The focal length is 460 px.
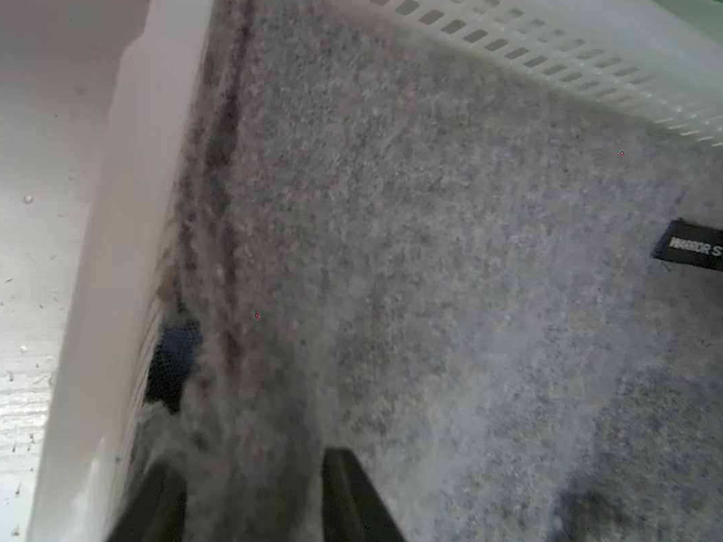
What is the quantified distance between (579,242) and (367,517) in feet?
0.430

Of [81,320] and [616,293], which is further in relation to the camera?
[616,293]

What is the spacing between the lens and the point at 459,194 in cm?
14.2

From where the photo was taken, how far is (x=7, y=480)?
0.180 meters

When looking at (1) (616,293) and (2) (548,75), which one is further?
(1) (616,293)

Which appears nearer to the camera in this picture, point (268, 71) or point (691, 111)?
point (268, 71)

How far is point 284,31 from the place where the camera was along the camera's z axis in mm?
109

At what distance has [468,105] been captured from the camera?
0.142 metres

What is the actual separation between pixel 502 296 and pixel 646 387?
0.093 meters

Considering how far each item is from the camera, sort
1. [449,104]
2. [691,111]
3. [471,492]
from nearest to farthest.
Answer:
1. [449,104]
2. [471,492]
3. [691,111]

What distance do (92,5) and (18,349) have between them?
0.140 metres

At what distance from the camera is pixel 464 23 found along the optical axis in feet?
0.453

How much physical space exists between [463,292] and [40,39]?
0.182 m

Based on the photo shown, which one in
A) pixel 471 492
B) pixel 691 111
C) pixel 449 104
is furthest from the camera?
pixel 691 111

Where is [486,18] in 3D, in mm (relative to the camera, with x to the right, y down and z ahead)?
(36, -71, 140)

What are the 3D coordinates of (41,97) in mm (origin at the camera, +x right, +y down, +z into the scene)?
(-129, -65, 157)

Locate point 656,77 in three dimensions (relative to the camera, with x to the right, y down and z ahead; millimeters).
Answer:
(98, -64, 176)

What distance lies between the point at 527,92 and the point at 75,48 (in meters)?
0.172

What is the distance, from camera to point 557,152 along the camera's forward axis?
0.165 m

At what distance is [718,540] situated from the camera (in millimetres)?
221

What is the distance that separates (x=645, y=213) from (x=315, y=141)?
14.1 centimetres

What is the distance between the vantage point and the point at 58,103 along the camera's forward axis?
0.160 metres

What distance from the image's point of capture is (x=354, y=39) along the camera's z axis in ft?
0.392
